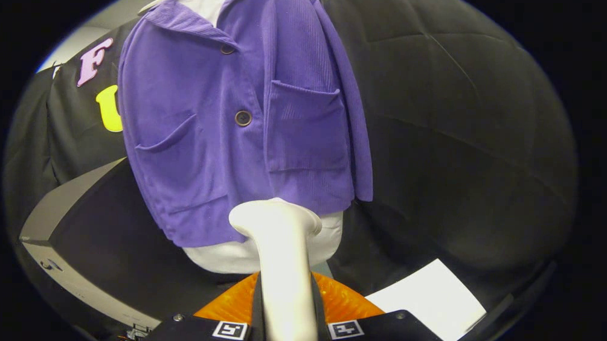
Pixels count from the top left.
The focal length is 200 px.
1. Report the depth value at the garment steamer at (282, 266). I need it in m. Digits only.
0.114
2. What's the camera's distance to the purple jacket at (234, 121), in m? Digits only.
0.252
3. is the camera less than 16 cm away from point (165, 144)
no
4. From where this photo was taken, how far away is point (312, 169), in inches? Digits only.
12.0
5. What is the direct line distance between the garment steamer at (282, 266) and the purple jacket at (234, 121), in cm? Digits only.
21.9
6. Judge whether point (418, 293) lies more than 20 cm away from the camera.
yes
